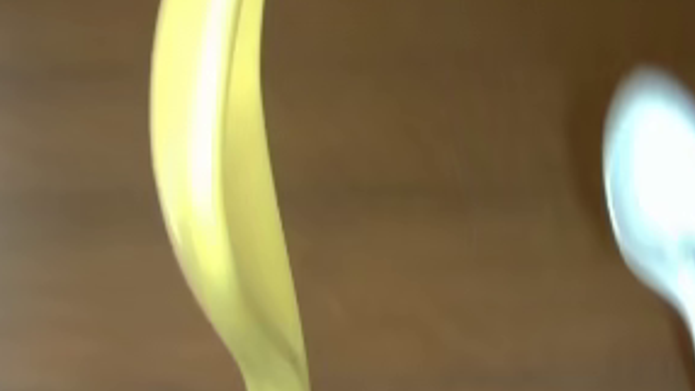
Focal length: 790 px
Q1. How far does the point at (304,44) lie from the point of view of this shot?
A1. 26 cm

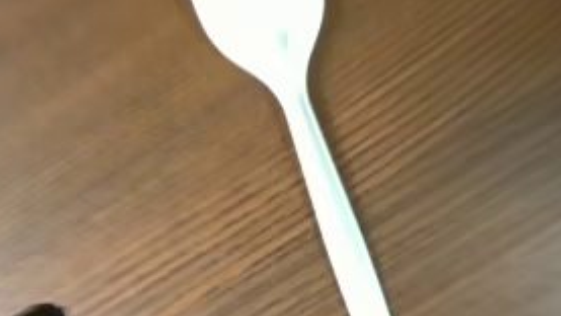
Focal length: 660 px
Q2. How far does the point at (47,148) lie from the point of view of this shot?
A2. 20 cm

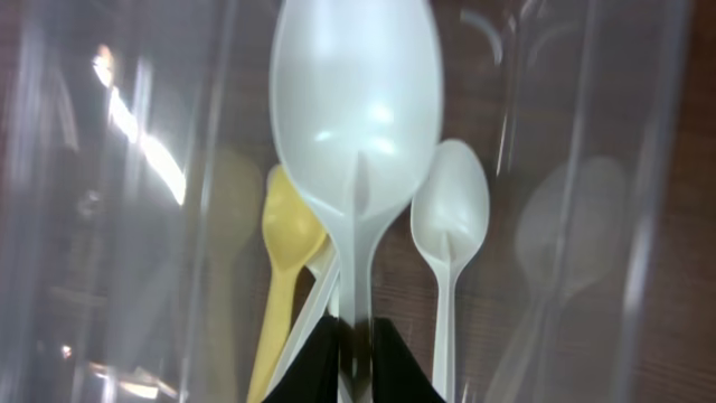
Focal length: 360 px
Q3. How far does the point at (220,84) lie from the point of view of this shot?
A3. 20 cm

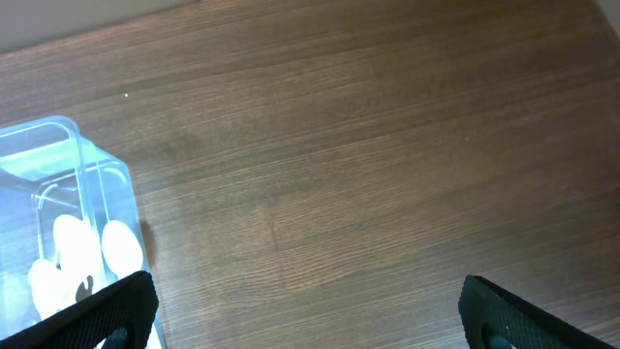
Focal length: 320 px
Q4. How far does the point at (291,179) lie from the point of view of this shot?
A4. 36 cm

